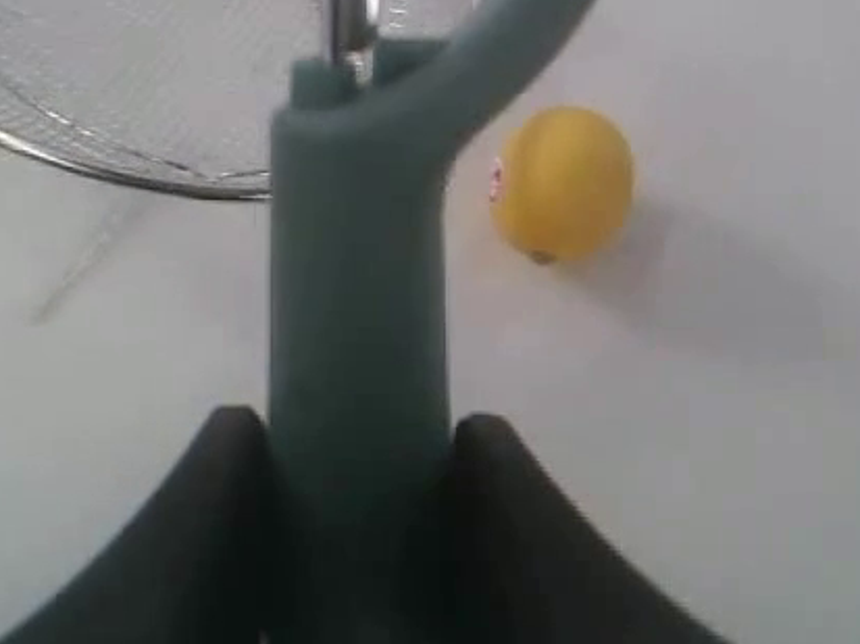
* **breadth of the lemon:** 6 centimeters
